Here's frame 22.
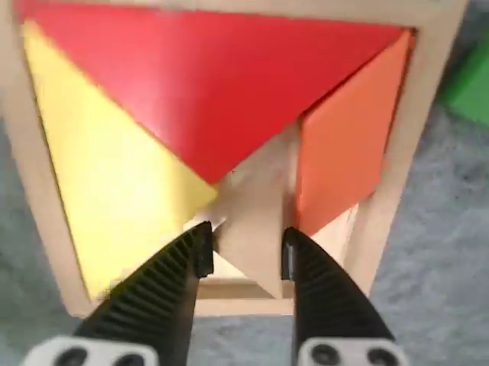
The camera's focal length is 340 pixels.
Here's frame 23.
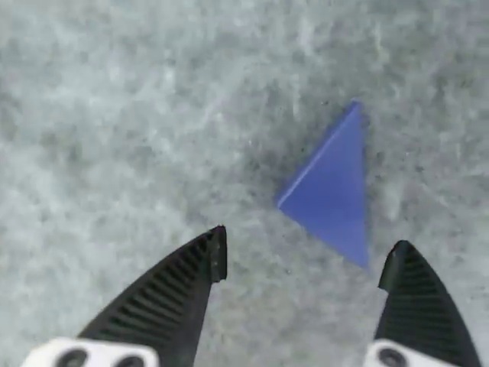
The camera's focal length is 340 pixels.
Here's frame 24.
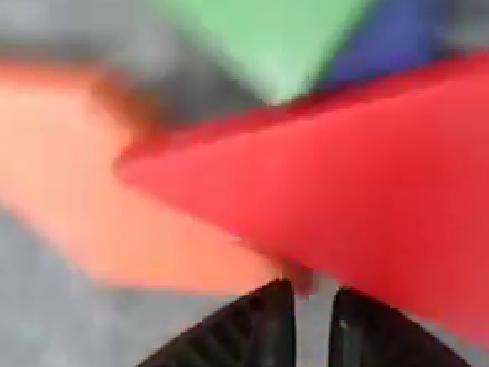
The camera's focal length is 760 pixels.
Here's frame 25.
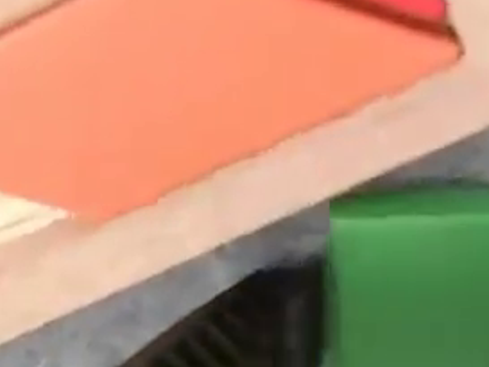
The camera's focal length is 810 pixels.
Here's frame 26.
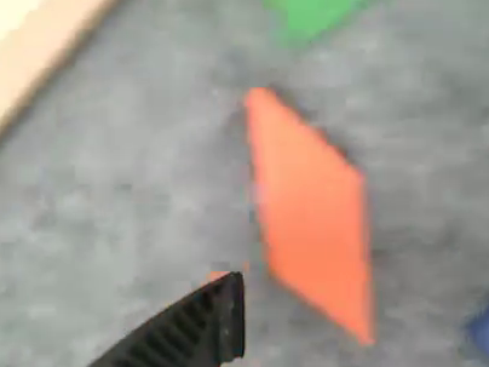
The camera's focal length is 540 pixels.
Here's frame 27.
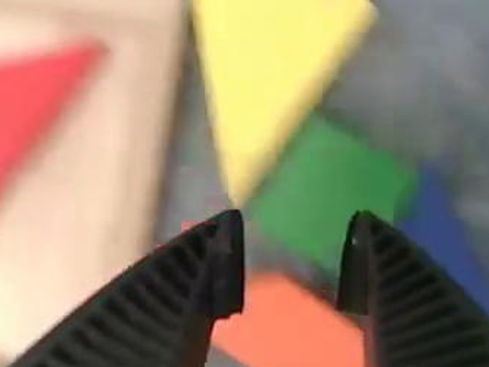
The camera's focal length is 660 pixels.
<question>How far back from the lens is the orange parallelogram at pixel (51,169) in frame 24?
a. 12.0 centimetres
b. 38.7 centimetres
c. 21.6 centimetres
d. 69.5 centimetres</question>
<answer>a. 12.0 centimetres</answer>
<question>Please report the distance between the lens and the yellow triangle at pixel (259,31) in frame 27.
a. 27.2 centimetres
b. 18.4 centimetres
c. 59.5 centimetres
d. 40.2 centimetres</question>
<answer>b. 18.4 centimetres</answer>
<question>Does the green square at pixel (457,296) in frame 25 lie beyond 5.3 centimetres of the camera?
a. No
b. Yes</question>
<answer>b. Yes</answer>
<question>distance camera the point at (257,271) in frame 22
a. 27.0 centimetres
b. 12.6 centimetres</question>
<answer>b. 12.6 centimetres</answer>
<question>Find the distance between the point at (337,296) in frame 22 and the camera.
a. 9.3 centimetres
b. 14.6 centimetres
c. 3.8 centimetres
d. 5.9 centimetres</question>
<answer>a. 9.3 centimetres</answer>
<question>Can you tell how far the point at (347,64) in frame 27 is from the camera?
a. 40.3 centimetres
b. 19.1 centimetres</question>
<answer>b. 19.1 centimetres</answer>
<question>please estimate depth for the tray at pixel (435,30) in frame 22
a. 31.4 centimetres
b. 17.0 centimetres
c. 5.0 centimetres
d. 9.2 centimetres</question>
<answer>d. 9.2 centimetres</answer>
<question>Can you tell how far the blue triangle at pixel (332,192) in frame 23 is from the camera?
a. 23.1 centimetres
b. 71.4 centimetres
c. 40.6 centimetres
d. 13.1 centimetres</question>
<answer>d. 13.1 centimetres</answer>
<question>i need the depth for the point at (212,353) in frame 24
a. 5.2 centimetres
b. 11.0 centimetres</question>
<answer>b. 11.0 centimetres</answer>
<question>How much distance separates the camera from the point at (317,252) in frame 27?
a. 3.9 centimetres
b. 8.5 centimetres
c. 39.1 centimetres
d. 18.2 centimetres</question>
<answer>d. 18.2 centimetres</answer>
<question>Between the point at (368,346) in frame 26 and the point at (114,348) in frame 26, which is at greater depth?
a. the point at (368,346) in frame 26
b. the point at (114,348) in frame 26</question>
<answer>a. the point at (368,346) in frame 26</answer>
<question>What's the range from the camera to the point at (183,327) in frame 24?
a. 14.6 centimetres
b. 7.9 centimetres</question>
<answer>a. 14.6 centimetres</answer>
